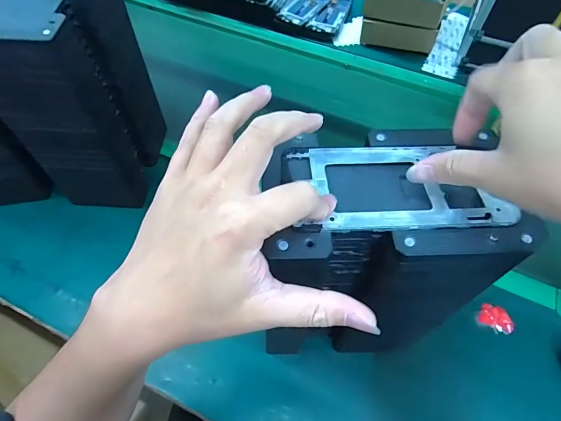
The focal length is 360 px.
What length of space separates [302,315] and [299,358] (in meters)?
0.28

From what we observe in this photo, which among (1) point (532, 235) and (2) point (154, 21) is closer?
(1) point (532, 235)

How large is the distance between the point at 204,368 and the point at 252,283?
299 mm

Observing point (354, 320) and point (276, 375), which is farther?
point (276, 375)

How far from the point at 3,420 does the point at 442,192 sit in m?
0.36

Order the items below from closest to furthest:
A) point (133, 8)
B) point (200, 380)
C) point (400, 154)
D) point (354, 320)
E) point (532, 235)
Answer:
point (354, 320), point (532, 235), point (400, 154), point (200, 380), point (133, 8)

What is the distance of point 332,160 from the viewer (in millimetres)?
273

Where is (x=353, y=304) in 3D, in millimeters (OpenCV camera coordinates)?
(38, 48, 186)

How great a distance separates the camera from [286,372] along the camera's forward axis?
437 mm

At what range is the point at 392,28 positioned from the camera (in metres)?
0.79

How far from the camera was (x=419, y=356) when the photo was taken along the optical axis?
0.47m

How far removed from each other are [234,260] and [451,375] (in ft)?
1.36

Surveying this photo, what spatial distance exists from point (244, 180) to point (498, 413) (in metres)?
0.46

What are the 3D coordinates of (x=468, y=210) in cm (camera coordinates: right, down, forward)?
(12.9, 0.0, 24.8)

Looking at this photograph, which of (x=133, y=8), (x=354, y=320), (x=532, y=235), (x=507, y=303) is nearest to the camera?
(x=354, y=320)

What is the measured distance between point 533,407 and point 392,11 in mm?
731

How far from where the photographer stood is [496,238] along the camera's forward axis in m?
0.23

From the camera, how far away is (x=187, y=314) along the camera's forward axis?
19.0 cm

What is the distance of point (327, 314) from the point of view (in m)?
0.19

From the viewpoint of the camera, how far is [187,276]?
0.19 m

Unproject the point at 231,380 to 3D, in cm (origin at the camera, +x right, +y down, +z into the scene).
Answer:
(-5.9, 20.4, 43.5)

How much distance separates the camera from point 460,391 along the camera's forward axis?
1.497ft

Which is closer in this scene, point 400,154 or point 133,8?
point 400,154
